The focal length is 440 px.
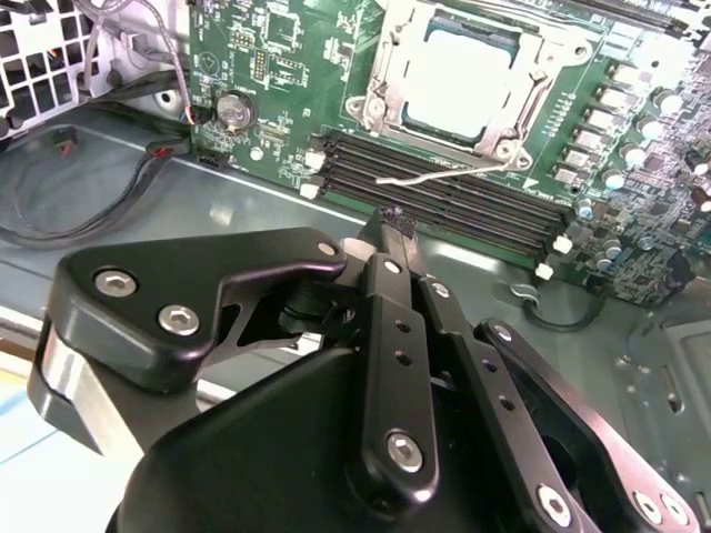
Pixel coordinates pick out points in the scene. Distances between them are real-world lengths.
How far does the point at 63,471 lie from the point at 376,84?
25.9 cm

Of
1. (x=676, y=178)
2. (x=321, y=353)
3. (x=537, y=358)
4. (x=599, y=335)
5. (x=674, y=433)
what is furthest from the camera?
(x=599, y=335)

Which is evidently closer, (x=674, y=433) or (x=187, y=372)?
(x=187, y=372)

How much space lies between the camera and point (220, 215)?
24.9 cm

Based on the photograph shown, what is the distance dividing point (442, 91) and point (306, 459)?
0.19 metres

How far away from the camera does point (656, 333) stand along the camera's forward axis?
221 millimetres

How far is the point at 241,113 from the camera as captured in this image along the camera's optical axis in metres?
0.25

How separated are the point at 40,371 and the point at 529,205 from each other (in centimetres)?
22.9

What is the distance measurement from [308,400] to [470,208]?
20.1 cm

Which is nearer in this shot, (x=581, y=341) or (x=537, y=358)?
(x=537, y=358)

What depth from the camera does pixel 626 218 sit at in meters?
0.24

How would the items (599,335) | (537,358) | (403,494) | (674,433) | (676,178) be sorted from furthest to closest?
1. (599,335)
2. (676,178)
3. (674,433)
4. (537,358)
5. (403,494)

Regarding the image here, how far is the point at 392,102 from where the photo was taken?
223 mm

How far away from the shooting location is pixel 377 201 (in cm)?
26.4

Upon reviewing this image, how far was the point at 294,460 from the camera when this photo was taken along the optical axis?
0.06 m

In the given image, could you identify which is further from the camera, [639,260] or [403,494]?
[639,260]

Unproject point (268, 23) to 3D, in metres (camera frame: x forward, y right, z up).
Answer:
(0.221, -0.044, 0.122)

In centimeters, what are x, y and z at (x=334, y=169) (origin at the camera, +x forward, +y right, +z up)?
(25.4, -1.1, 5.5)

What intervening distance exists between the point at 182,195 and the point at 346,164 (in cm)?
9.7

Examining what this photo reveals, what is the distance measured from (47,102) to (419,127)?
0.661 feet

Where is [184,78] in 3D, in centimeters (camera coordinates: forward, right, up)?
(25.5, -9.9, 10.9)

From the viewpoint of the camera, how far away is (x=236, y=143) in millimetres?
268

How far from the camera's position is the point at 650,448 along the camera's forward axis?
7.48 inches
